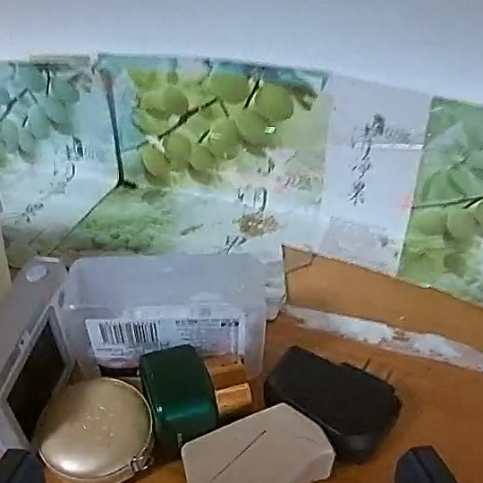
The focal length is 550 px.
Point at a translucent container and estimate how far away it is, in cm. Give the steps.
Position in the image: (122, 308)
Edge pixels: (59, 314), (266, 315)
Size in pixels = sqrt((266 - 59)**2 + (315 - 314)**2) = 207 px
Physical size ~ 9.0 cm
Distance = focal length * physical size / size in pixels = 550 * 9.0 / 207 = 23.9 cm
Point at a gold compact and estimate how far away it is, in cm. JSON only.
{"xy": [97, 428], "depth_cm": 23.1}
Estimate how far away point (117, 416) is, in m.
0.235
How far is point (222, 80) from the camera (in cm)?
32.4
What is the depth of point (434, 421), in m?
0.251
